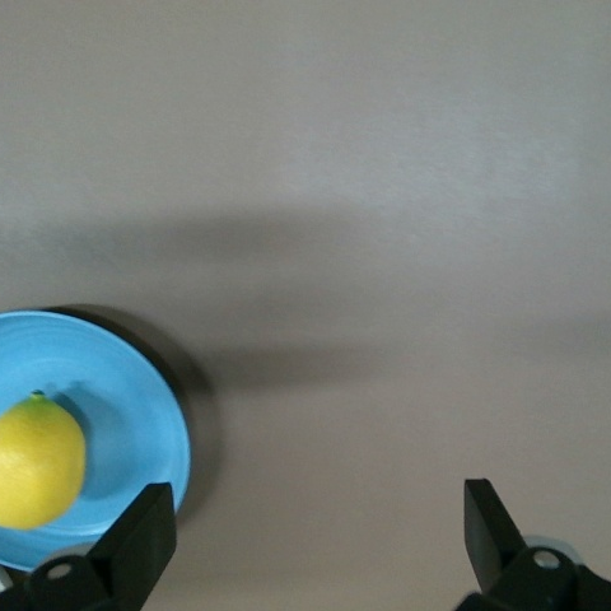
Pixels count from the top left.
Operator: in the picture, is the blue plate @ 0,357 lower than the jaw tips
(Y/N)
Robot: N.
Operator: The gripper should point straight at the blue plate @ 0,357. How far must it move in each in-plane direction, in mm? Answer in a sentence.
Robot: To line the gripper up with the blue plate @ 0,357, it should move 237 mm to the left and 3 mm up.
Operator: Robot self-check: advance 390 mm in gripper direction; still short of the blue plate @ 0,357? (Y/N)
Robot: N
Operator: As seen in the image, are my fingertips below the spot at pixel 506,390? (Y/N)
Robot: Y.
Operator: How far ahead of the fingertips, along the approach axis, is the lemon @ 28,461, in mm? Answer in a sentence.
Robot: Looking down the gripper's axis, the fingertips are behind the lemon @ 28,461 by 140 mm.
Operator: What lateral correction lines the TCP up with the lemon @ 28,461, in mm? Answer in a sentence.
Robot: In the left-right direction, the lemon @ 28,461 is displaced from the claw by 193 mm to the left.
